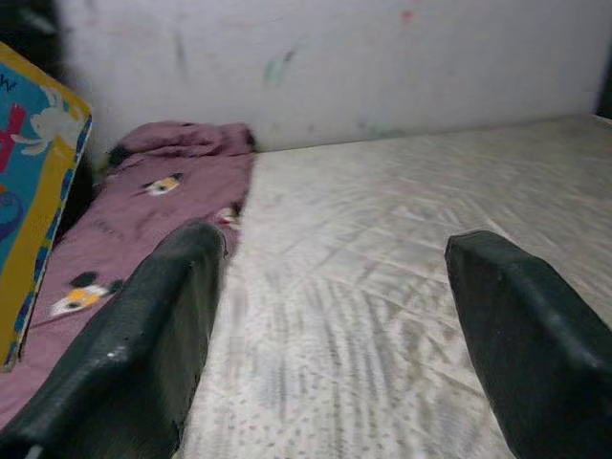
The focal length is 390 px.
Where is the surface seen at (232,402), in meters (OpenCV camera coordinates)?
(-0.102, 0.250, 0.548)

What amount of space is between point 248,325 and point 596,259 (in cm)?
66.0

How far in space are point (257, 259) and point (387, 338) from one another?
1.117ft

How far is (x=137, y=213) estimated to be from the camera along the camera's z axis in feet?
3.35

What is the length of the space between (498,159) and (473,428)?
0.91 metres

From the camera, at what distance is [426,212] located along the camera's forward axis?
941mm

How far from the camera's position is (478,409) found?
50.2cm

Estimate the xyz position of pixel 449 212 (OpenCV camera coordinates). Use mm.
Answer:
(345, -27, 932)

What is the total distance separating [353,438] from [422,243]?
1.491 ft

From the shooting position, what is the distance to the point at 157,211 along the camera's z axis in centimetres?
102.6

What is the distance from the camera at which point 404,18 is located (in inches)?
50.09

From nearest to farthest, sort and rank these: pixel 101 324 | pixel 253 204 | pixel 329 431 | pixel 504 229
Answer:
pixel 101 324 → pixel 329 431 → pixel 504 229 → pixel 253 204

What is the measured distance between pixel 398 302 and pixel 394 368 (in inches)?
5.51

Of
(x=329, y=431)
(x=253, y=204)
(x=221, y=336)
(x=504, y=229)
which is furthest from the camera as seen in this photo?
(x=253, y=204)

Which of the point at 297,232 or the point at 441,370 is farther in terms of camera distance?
the point at 297,232

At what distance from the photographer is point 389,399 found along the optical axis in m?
0.53

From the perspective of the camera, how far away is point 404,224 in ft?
2.96

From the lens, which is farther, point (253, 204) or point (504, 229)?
point (253, 204)

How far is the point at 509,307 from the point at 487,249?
0.02 m

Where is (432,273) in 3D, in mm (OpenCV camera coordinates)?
(242, 95, 742)

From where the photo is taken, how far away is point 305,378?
57.0 centimetres

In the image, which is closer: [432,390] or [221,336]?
[432,390]

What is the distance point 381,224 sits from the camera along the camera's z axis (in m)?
0.91
